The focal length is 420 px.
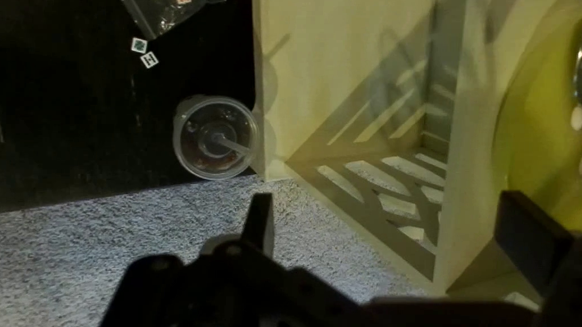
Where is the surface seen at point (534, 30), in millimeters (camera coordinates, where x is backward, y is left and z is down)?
(-247, -149, -81)

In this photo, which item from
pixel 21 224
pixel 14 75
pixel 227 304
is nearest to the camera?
pixel 227 304

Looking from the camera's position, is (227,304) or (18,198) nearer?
(227,304)

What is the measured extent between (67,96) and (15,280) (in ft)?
2.213

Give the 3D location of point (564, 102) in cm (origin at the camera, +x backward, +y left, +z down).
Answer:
(-26.5, -17.9, -4.0)

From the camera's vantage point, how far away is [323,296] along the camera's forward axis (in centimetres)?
8.9

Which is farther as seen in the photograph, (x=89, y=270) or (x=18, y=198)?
(x=89, y=270)

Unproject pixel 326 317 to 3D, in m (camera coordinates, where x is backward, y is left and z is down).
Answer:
(-0.083, -0.007, 0.031)

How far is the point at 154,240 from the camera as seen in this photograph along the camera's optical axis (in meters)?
1.063

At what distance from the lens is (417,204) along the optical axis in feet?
1.497

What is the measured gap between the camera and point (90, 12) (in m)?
0.503

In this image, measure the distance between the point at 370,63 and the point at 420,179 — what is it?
0.569 feet

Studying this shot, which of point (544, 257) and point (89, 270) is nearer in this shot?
point (544, 257)

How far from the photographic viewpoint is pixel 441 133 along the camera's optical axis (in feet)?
2.019

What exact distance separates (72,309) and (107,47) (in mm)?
795

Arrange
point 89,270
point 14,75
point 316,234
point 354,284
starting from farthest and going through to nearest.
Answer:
point 354,284, point 316,234, point 89,270, point 14,75

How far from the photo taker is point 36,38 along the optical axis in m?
0.492

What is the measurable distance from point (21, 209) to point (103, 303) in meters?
0.621

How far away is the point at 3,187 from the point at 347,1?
487mm

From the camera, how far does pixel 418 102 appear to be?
618mm

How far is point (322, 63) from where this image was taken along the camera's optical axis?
21.23 inches

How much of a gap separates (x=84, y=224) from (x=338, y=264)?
29.82 inches

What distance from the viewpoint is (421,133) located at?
0.638 meters
